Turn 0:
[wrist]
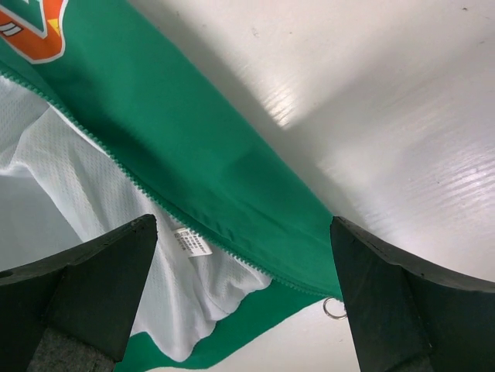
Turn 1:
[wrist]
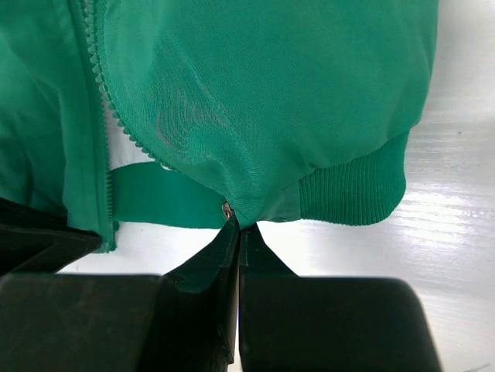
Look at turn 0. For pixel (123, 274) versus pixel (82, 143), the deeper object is pixel (82, 143).
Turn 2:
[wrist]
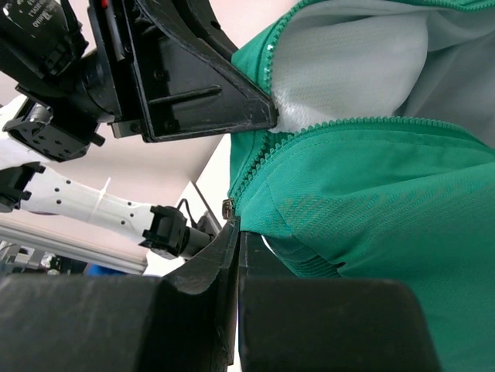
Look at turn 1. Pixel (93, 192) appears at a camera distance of 23.4 centimetres.
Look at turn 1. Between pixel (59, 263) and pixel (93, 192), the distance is 5.7 centimetres.
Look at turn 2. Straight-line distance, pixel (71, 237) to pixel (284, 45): 84.6 centimetres.
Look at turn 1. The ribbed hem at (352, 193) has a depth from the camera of 14.6 centimetres.
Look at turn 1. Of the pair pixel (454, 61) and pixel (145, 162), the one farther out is pixel (145, 162).
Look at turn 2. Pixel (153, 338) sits 3.3 centimetres from the camera.
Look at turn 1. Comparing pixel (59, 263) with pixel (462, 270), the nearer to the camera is pixel (462, 270).
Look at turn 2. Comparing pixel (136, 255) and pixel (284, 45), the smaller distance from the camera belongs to pixel (284, 45).
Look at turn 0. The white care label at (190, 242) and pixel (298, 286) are 8.4 centimetres apart.
